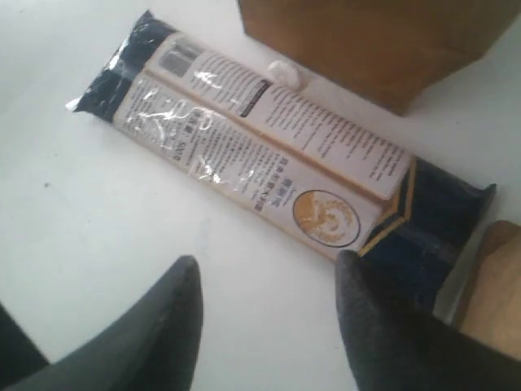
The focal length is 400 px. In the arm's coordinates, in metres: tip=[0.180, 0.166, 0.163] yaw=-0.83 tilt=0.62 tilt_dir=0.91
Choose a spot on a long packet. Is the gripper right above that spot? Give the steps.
Long packet: pixel (260, 174)
Where the gripper would land: (283, 286)
Error right in the image ≈ -0.015 m
Error up in the image ≈ 0.074 m
Image right, in the arm's axes = (cos(yaw), sin(yaw)) = (cos(-0.83), sin(-0.83)) = (0.675, -0.738)
Image up, in the arm's axes = (-sin(yaw), cos(yaw)) = (0.738, 0.675)
Move = error right · image right + error up · image up = -0.015 · (0.675, -0.738) + 0.074 · (0.738, 0.675) = (0.044, 0.061) m
Target = tip + move = (0.180, 0.166) + (0.044, 0.061) = (0.224, 0.227) m
Length of the move = √(0.044² + 0.061²) = 0.075 m
Lined up (within 0.02 m)? 0.075 ≥ 0.02, so no
